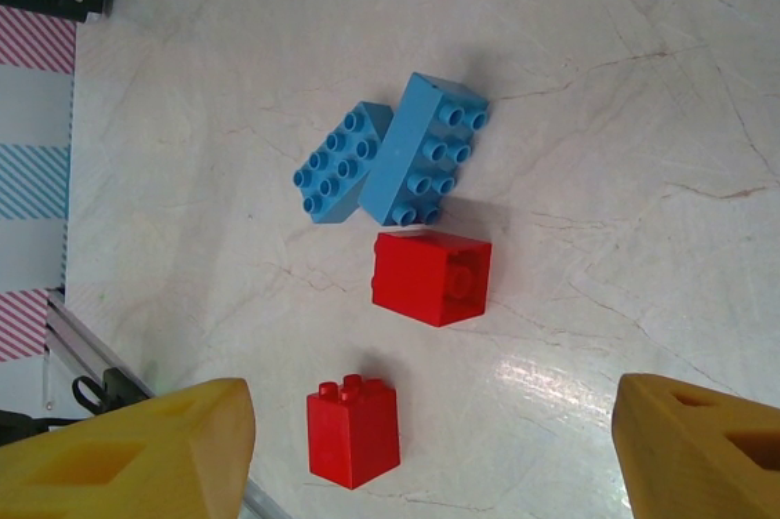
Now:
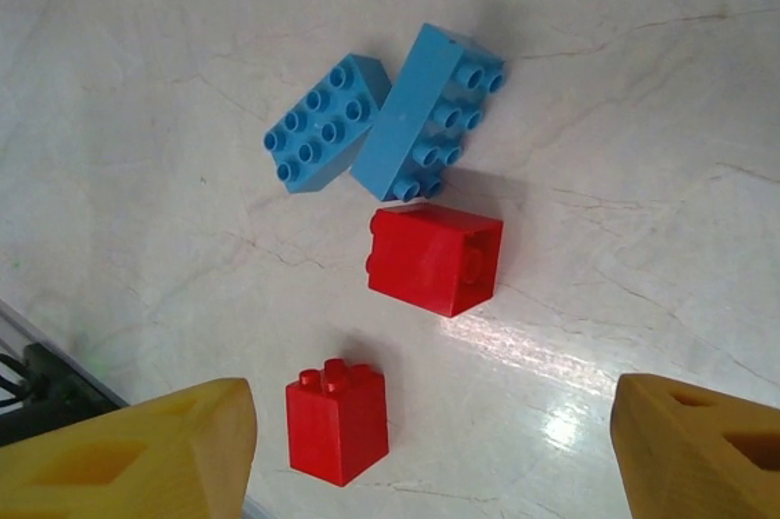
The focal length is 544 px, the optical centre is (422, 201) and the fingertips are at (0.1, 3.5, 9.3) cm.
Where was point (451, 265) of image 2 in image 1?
[437, 279]
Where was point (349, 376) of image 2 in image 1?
[362, 387]
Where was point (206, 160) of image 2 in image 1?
[253, 199]
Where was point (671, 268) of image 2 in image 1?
[634, 281]
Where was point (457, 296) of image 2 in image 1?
[444, 307]
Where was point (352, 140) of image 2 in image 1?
[363, 174]
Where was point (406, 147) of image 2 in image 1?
[400, 177]
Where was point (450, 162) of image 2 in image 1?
[444, 191]
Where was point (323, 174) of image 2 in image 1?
[342, 206]
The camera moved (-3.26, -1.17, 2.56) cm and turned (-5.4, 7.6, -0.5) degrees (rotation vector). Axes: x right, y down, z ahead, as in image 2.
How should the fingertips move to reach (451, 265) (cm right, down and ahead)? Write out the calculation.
In image 1: (437, 279)
Lens distortion: small
Without the rotation = (437, 279) rotated by (5.4, -7.6, 0.5) degrees = (364, 227)
Disparity in x = 364 - 451 = -87 px
Pixels from centre = 364 - 422 = -58 px
Depth = (focal length * move right - pixels from centre * move ahead) / disparity = (544 * (-3.26) - (-58) * 2.56) / (-87) = (-1773.44 - (-148.48)) / (-87) = -1624.96 / (-87) = 18.7 cm
Right of the camera = (x - centre x) * depth / focal length = (451 - 422) * 18.7 / 544 = 1.0 cm
Down from the camera = (y - centre y) * depth / focal length = (265 - 201) * 18.7 / 544 = 2.2 cm
Offset = (right, down, depth) - fingertips = (1.0, 2.2, 18.7) - (0.1, 3.5, 9.3) = (0.9, -1.3, 9.4) cm
Would the fingertips close on that exact spot? no
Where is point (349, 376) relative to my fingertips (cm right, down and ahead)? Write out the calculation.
In image 1: (362, 387)
Lens distortion: small
Without the rotation = (362, 387) rotated by (5.4, -7.6, 0.5) degrees = (289, 334)
Disparity in x = 289 - 349 = -60 px
Pixels from centre = 289 - 422 = -133 px
Depth = (focal length * move right - pixels from centre * move ahead) / disparity = (544 * (-3.26) - (-133) * 2.56) / (-60) = (-1773.44 - (-340.48)) / (-60) = -1432.96 / (-60) = 23.9 cm
Right of the camera = (x - centre x) * depth / focal length = (349 - 422) * 23.9 / 544 = -3.2 cm
Down from the camera = (y - centre y) * depth / focal length = (376 - 201) * 23.9 / 544 = 7.7 cm
Offset = (right, down, depth) - fingertips = (-3.2, 7.7, 23.9) - (0.1, 3.5, 9.3) = (-3.3, 4.2, 14.6) cm
Would the fingertips close on that exact spot? no
